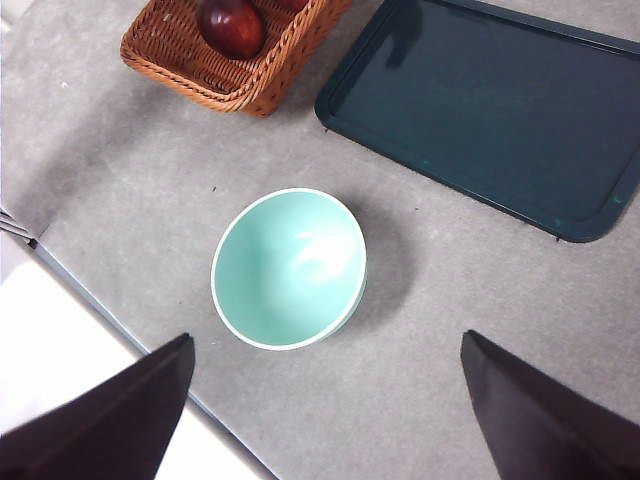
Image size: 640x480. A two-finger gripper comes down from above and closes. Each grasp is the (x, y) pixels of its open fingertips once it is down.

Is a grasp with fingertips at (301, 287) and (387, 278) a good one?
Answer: Yes

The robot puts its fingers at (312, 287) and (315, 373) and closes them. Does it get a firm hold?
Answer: Yes

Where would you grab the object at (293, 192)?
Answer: [[249, 354], [287, 295]]

